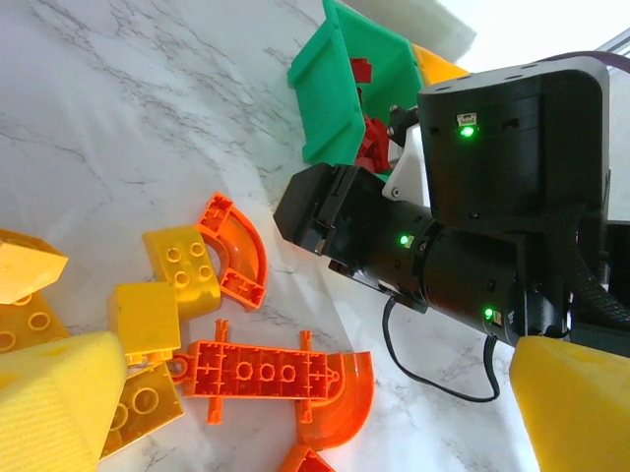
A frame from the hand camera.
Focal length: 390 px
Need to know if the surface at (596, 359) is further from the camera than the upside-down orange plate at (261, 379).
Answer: no
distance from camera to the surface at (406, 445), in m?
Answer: 0.32
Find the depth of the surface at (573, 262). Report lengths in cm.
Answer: 15
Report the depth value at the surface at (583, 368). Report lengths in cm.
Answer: 8
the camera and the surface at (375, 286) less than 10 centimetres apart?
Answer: no
